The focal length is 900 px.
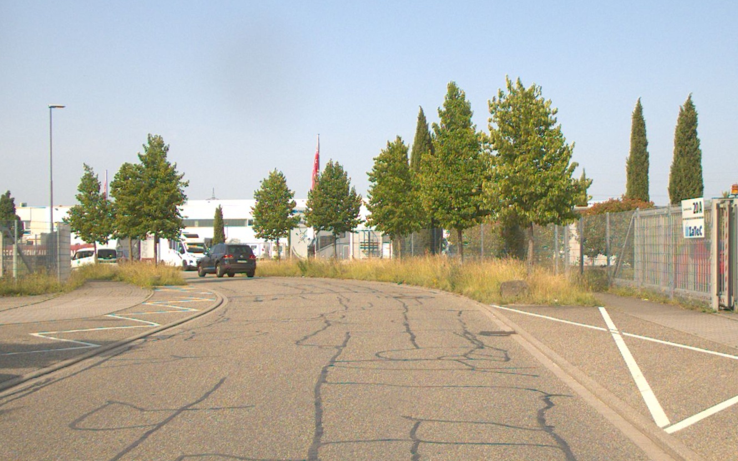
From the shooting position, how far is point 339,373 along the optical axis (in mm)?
10598

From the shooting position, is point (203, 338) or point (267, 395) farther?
point (203, 338)

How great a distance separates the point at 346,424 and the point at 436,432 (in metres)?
0.83

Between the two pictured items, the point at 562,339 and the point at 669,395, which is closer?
the point at 669,395

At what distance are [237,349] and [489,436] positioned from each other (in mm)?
6632

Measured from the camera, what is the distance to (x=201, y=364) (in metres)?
11.8

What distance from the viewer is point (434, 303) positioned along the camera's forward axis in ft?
73.9

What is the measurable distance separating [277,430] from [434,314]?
472 inches

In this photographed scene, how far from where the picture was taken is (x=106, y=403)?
356 inches

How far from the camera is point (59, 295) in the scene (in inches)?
1010

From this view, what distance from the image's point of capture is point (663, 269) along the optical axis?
2103 centimetres

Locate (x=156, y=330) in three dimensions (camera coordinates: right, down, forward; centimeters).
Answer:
(-389, 176, 1662)

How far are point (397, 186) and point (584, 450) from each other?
1232 inches

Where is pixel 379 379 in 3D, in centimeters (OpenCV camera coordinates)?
(12, 160, 1011)

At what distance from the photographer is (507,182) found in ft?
72.5

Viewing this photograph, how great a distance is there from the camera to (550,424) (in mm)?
7674

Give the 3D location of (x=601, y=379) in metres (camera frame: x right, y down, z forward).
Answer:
(2.57, 1.57, 9.78)

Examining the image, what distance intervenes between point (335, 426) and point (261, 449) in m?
0.84

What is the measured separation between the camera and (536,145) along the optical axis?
22.2 meters

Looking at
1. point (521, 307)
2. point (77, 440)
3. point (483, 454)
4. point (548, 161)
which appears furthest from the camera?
point (548, 161)

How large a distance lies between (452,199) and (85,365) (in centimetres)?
1878

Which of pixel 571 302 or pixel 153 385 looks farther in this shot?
pixel 571 302

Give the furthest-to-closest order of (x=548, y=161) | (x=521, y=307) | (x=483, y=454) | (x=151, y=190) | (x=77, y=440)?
(x=151, y=190) → (x=548, y=161) → (x=521, y=307) → (x=77, y=440) → (x=483, y=454)
